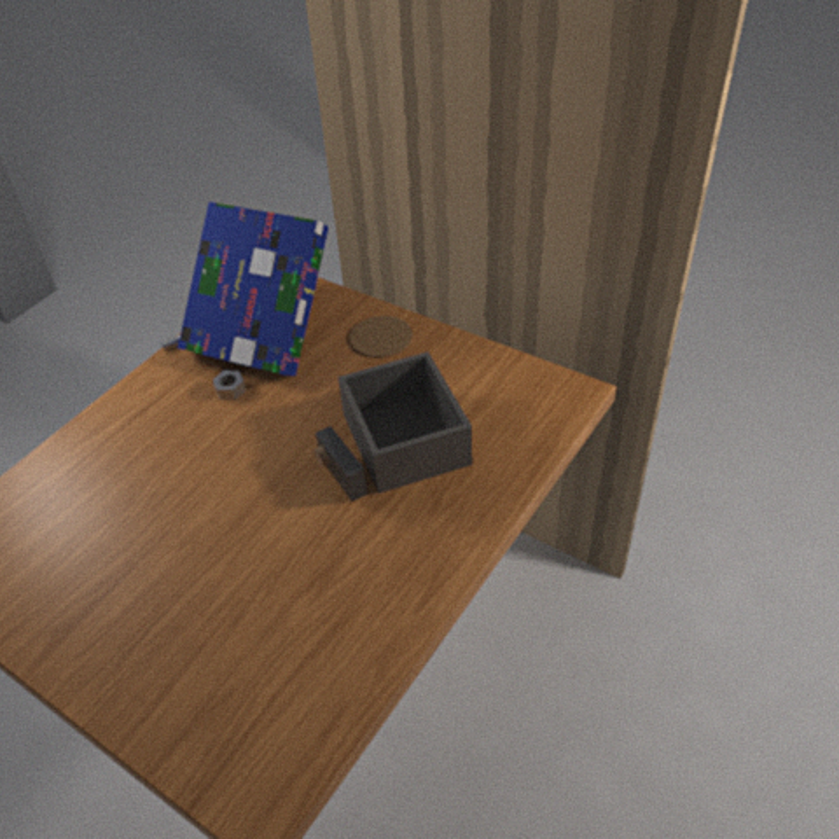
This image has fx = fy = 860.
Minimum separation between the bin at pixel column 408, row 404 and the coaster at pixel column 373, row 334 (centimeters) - 8.8 cm
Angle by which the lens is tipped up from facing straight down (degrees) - 45 degrees
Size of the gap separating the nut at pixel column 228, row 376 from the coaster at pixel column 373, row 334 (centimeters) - 17.0 cm
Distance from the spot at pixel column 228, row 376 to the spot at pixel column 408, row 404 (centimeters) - 26.0 cm
